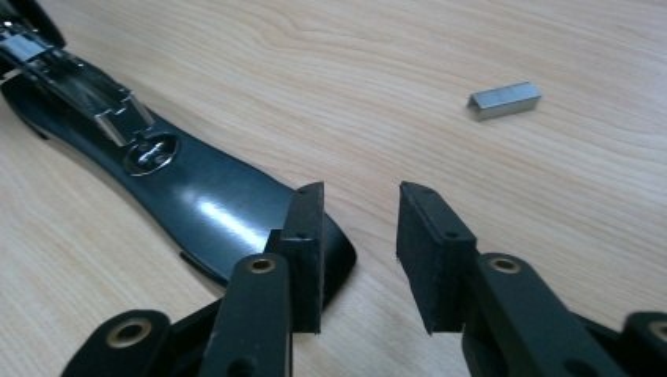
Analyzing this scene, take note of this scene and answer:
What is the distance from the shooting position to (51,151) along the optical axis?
193mm

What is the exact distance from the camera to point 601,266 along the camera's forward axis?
0.136 metres

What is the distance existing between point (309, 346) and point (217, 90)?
0.531ft

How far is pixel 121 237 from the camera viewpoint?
15.9 centimetres

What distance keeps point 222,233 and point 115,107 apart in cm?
7.1

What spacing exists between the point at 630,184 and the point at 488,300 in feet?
0.483

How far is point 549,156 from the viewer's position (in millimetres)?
168

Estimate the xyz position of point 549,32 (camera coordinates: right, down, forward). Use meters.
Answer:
(0.145, -0.105, 0.225)

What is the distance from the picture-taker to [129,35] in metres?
0.258

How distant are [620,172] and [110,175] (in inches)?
9.65

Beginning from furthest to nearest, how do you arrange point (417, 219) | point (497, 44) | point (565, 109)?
1. point (497, 44)
2. point (565, 109)
3. point (417, 219)

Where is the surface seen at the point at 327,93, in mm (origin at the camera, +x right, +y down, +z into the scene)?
(-2, -58, 206)

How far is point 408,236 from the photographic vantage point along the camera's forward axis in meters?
0.093

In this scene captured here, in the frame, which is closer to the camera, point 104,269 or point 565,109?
point 104,269

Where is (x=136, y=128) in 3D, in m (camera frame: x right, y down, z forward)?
(-0.088, -0.028, 0.152)

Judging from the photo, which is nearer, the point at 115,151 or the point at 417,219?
the point at 417,219

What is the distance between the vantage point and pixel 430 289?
0.076 m

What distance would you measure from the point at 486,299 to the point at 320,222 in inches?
1.53

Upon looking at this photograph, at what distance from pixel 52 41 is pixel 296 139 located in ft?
0.513

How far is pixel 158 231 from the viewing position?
0.159m

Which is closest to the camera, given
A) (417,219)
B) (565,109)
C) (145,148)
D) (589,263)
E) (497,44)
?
(417,219)

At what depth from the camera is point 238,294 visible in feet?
0.199

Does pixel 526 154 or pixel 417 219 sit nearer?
pixel 417 219
